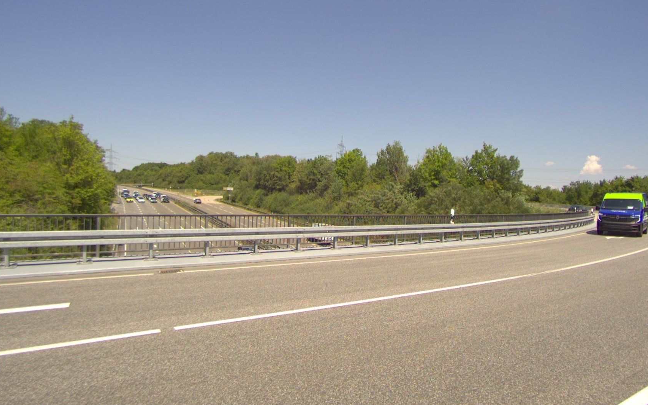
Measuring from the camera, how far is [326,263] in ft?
28.9

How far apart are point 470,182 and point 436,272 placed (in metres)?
58.5

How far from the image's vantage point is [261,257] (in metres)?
9.56

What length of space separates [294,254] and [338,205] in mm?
68602

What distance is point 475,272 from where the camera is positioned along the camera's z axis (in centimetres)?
831

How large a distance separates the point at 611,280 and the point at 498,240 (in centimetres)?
783

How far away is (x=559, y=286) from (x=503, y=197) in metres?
48.4

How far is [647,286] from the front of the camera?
23.6 feet

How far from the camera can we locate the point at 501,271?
27.9ft

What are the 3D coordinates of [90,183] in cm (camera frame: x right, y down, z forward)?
(-2032, -156, 3241)

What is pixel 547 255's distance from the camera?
1132 cm

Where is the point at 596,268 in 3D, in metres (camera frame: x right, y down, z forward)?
(6.35, 1.48, 8.94)

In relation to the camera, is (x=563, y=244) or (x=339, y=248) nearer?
(x=339, y=248)

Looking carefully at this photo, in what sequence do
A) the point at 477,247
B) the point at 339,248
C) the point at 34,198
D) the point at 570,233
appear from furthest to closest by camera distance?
1. the point at 34,198
2. the point at 570,233
3. the point at 477,247
4. the point at 339,248

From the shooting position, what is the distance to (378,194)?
222 feet

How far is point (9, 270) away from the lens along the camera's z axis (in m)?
6.93

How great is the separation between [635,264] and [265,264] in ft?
31.6

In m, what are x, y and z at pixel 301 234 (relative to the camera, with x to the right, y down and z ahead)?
(-0.70, 0.95, 11.61)

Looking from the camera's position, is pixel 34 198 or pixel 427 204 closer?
pixel 34 198

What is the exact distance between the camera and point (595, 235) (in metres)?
19.1

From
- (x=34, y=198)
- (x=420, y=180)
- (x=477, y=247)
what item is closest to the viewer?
(x=477, y=247)

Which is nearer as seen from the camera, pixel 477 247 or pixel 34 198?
pixel 477 247

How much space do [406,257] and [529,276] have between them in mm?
3149
